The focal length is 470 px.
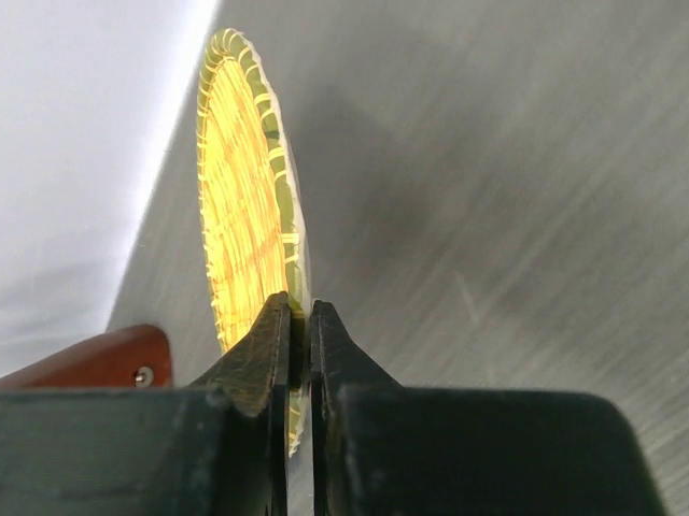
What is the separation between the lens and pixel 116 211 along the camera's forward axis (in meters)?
0.482

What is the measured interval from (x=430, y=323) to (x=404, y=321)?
0.67 inches

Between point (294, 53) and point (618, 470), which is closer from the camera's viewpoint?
point (618, 470)

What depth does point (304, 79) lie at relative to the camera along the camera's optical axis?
322 mm

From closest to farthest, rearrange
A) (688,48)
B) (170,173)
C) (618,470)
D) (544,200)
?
(618,470)
(688,48)
(544,200)
(170,173)

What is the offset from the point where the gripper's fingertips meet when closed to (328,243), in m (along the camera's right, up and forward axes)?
(0.003, 0.027, 0.166)

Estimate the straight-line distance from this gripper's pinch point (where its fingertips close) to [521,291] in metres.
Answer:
0.132

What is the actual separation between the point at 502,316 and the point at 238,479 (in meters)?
0.217

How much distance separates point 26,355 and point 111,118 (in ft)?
1.090

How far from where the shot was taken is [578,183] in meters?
0.216

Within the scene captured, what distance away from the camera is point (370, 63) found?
28.6 centimetres

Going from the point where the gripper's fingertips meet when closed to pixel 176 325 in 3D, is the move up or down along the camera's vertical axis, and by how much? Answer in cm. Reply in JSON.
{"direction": "down", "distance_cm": 5.0}

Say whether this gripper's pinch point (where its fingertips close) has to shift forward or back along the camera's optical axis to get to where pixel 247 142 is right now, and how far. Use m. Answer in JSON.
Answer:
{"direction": "forward", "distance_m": 0.032}

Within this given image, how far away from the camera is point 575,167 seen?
21.7cm

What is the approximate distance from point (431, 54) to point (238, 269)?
0.521 feet

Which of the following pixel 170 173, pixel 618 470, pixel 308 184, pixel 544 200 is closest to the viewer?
pixel 618 470

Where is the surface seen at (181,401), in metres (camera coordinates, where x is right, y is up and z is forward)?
(-0.012, -0.011, 0.033)

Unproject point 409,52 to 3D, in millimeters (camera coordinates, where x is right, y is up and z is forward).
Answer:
(37, 117, 268)

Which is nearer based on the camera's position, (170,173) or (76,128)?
(76,128)

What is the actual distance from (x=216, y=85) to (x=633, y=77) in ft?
0.575

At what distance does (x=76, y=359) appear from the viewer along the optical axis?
41.9 cm

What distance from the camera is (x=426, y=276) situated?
0.268 m

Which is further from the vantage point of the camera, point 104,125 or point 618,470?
point 104,125

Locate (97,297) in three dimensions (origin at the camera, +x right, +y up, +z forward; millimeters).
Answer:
(-304, -48, 549)

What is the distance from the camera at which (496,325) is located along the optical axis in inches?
9.56

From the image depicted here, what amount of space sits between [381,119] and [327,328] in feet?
0.643

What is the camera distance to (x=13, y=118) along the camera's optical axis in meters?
0.361
